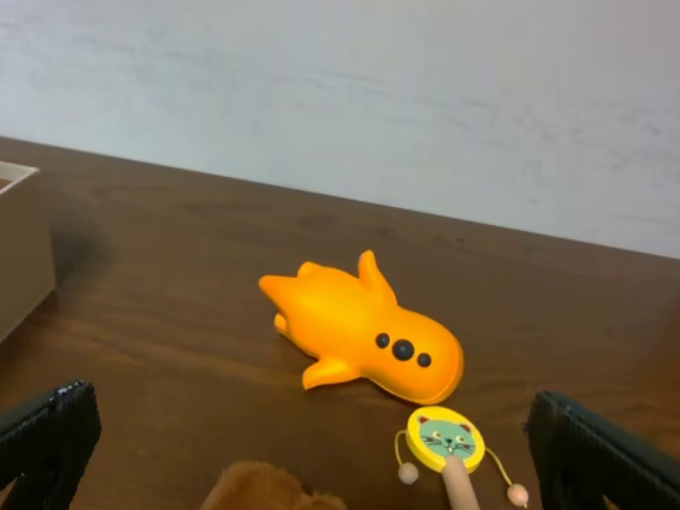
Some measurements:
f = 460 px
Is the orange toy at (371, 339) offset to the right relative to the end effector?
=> yes
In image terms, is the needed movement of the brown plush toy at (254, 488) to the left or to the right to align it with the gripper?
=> right
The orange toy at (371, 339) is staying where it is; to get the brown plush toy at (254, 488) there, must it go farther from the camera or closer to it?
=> farther
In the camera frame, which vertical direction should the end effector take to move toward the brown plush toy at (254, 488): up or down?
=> down
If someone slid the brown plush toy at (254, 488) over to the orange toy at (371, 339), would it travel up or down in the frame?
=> up
